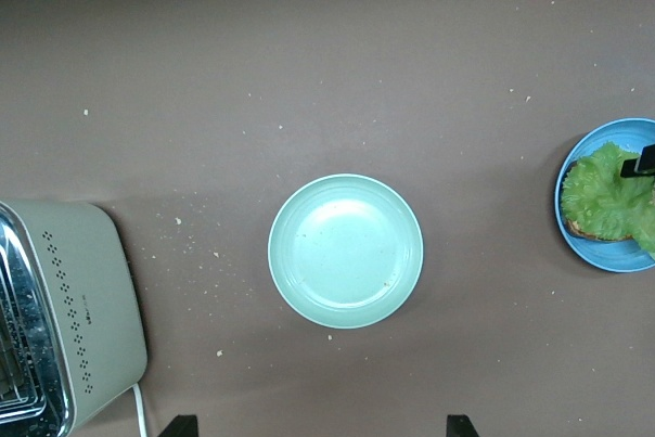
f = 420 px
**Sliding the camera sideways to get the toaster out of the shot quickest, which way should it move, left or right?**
Right

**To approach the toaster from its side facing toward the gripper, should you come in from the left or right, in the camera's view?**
Right

